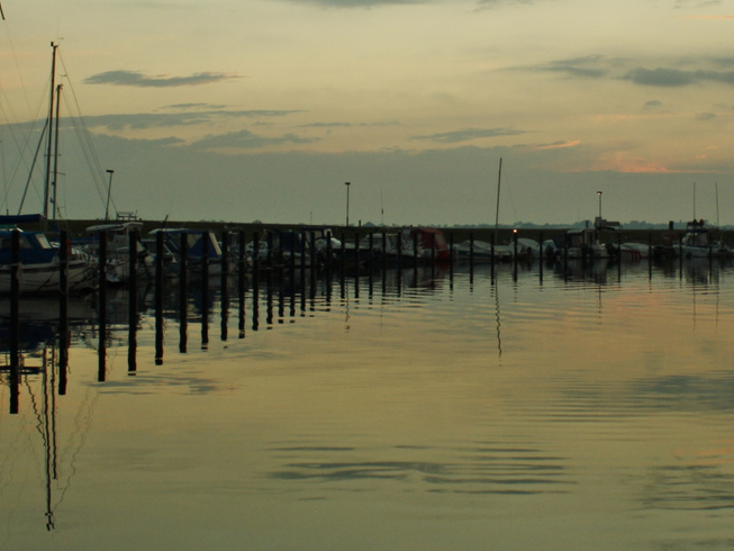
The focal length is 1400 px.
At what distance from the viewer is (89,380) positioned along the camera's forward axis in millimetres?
32028

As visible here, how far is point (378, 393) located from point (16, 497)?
11914mm

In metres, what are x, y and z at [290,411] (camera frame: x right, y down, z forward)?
(-1.39, 2.51, 26.87)

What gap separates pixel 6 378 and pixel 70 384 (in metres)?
1.57

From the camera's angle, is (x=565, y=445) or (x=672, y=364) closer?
(x=565, y=445)

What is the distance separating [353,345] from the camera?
41592mm

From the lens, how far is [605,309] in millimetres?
59887

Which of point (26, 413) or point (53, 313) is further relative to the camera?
point (53, 313)

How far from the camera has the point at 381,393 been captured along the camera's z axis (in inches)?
1167

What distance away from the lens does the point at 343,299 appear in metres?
68.3

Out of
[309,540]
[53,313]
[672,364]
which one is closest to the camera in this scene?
[309,540]

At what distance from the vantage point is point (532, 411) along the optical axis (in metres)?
26.6

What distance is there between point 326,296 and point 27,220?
17.1 meters

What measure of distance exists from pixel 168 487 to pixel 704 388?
14.4 m

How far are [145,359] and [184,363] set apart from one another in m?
1.52

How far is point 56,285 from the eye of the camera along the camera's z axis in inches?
2394

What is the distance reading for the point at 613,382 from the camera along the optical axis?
31.2 metres

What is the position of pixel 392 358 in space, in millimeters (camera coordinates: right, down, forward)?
(713, 2165, 37510)

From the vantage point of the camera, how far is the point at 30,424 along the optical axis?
2484cm

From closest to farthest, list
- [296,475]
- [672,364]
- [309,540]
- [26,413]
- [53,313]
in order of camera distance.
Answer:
1. [309,540]
2. [296,475]
3. [26,413]
4. [672,364]
5. [53,313]

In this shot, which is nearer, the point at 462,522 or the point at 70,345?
the point at 462,522

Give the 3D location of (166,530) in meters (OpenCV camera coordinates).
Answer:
(-2.25, 2.88, 16.71)

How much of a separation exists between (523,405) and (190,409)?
631 cm
